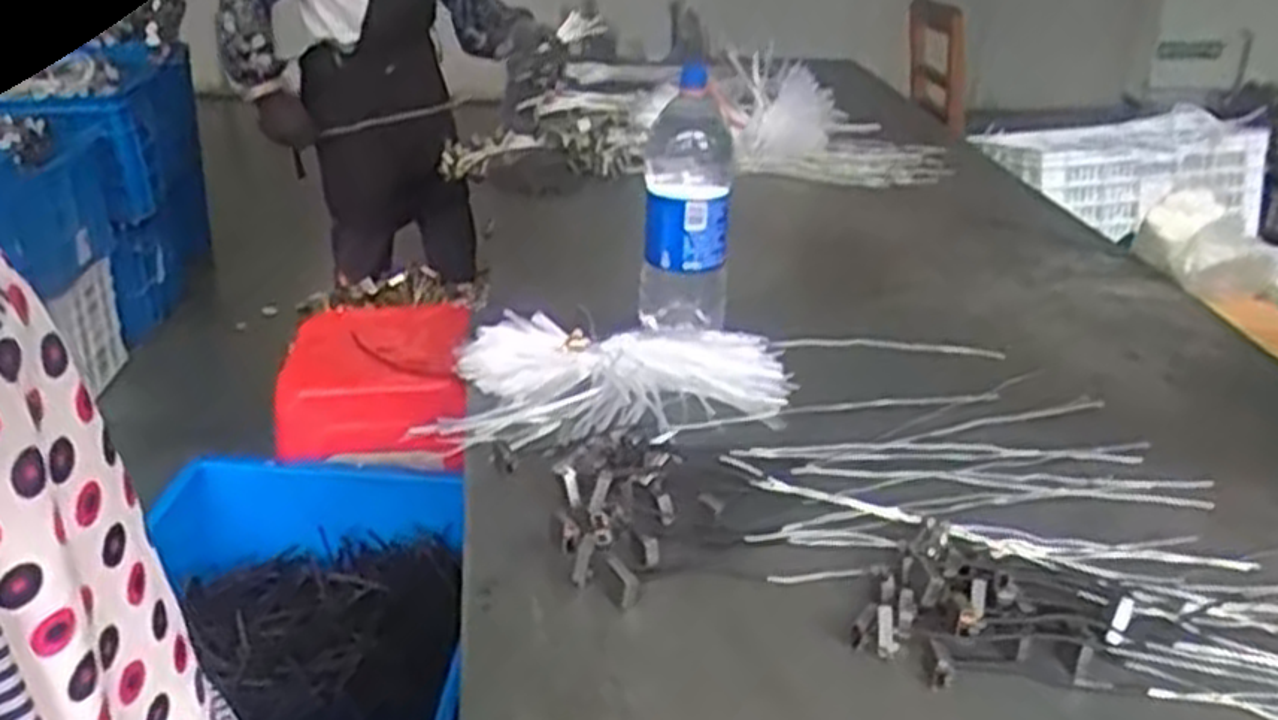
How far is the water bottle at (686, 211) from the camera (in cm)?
136.5
